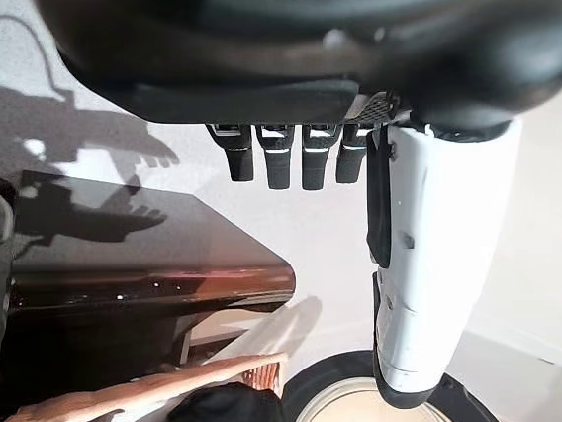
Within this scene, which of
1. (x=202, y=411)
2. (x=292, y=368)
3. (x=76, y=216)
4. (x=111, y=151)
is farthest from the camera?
(x=292, y=368)

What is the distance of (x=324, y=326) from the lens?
0.975 m

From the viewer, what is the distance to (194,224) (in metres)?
0.485

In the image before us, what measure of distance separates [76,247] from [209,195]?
38.9 cm

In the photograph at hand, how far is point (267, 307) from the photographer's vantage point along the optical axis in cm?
40.0

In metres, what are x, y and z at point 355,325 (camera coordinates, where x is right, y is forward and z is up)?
(0.254, 1.071, -0.390)

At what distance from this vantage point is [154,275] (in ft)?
1.028

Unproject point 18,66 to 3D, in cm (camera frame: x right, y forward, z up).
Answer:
(-38.4, 48.8, 21.1)

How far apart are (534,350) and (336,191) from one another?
45.96 inches

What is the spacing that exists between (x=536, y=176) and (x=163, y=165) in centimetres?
145.3

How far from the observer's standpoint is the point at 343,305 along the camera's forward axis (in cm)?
102.5

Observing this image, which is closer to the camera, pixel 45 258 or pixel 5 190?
pixel 45 258

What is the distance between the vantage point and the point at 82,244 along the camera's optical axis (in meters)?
0.332

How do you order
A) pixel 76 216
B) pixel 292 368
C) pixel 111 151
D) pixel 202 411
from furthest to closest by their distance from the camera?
pixel 292 368
pixel 111 151
pixel 76 216
pixel 202 411

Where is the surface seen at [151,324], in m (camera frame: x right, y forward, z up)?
(-0.120, 0.306, -0.106)

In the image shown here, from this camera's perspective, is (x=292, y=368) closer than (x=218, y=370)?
No

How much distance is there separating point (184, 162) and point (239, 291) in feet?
1.250

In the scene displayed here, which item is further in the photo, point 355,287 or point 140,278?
point 355,287

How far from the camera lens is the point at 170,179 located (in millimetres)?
647

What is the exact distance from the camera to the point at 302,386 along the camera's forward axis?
58.8 centimetres

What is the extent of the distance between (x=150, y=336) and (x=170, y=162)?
403 mm

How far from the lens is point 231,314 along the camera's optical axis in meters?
0.370

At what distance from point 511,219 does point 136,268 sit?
1571mm
